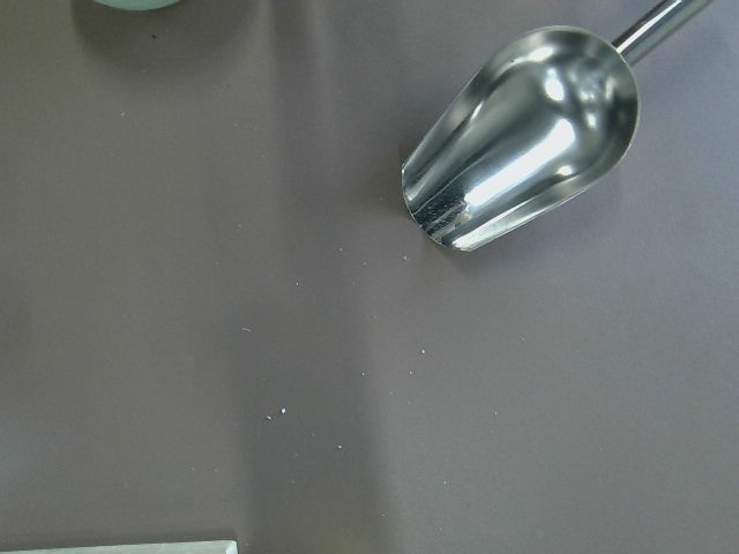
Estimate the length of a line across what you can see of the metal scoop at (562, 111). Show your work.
Real span ≈ 9.4 cm
Endpoints: (501, 51), (615, 164)
Span in pixels = √((615 - 501)² + (164 - 51)²) = 161 px
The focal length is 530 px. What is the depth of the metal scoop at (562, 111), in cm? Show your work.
Depth = focal length · real span / span in pixels = 530 · 9.4 / 161 = 30.9 cm
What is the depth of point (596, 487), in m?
0.341
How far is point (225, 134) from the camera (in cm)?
36.7
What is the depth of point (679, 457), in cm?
33.7
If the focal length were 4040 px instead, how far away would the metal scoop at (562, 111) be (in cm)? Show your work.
Depth = focal length · real span / span in pixels = 4040 · 9.4 / 161 = 235.9 cm
